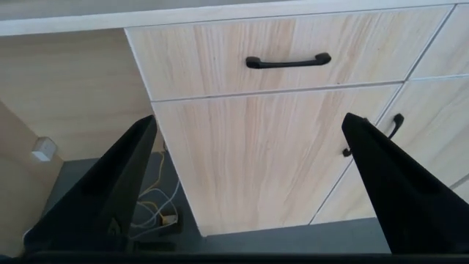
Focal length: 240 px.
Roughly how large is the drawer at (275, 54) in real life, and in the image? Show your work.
Actual size ≈ 43.7 cm
Endpoints: (139, 64), (425, 44)
Size in the image = sqrt((425 - 139)^2 + (64 - 44)^2) = 287 px
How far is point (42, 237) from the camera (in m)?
0.062
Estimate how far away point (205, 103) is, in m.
0.406
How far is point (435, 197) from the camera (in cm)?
7.6
